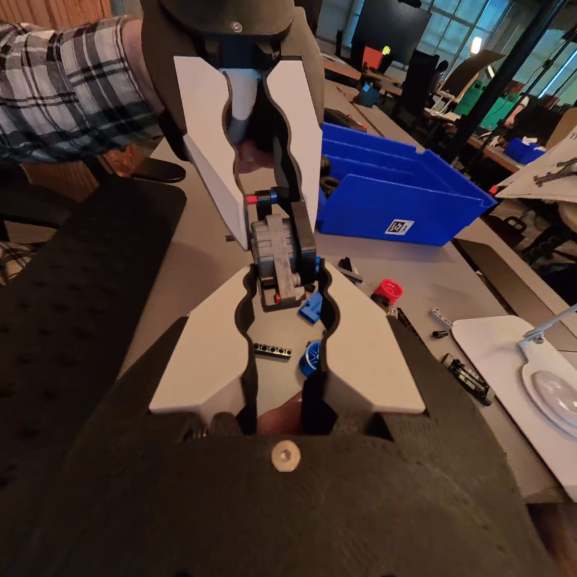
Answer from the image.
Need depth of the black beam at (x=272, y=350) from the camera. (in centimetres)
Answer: 23 cm
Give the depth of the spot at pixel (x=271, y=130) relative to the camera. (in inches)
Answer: 6 in
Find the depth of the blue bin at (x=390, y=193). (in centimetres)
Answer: 34 cm
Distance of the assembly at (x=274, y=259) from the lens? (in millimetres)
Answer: 123 mm
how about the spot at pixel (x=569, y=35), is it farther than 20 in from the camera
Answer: yes
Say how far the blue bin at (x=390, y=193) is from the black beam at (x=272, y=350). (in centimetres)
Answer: 27 cm
